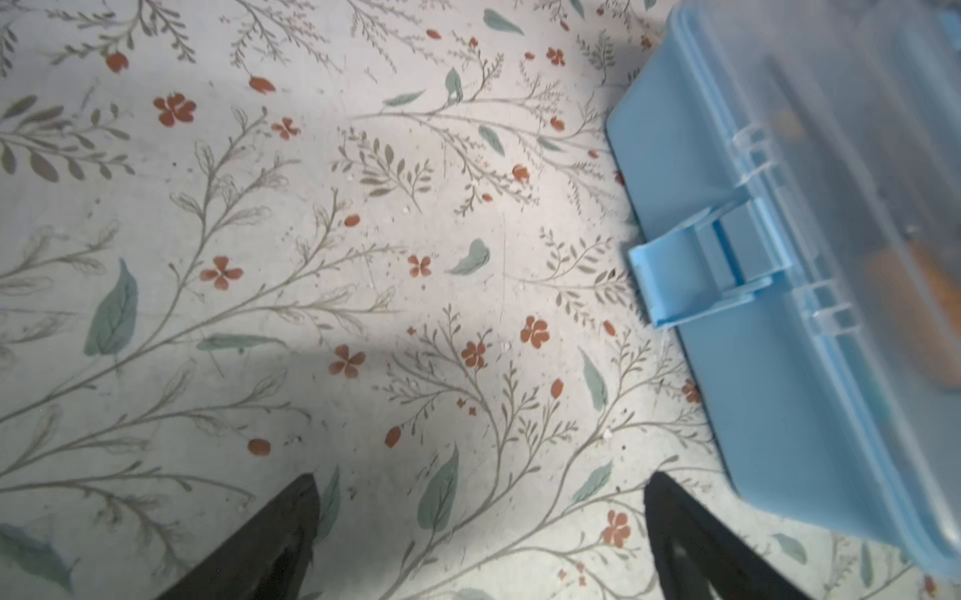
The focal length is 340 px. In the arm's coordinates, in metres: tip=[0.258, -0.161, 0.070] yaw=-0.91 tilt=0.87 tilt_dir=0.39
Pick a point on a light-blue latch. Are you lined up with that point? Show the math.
Light-blue latch: at (702, 269)
Spot straight below the gripper: (437, 475)
Gap right in the picture ≈ 0.134 m
Gap up in the picture ≈ 0.093 m
Picture right, in the arm's axes = (cos(yaw), sin(yaw)) = (cos(-0.91), sin(-0.91)) = (0.614, -0.790)
Picture up, in the arm's axes = (-sin(yaw), cos(yaw)) = (0.790, 0.614)
Move = gap right · picture right + gap up · picture up = 0.134 · (0.614, -0.790) + 0.093 · (0.790, 0.614) = (0.156, -0.049) m
Target = tip + move = (0.258, -0.161) + (0.156, -0.049) = (0.414, -0.210) m
Distance to move = √(0.156² + (-0.049)²) = 0.164 m
Lined up (within 0.02 m)? 0.164 ≥ 0.02, so no
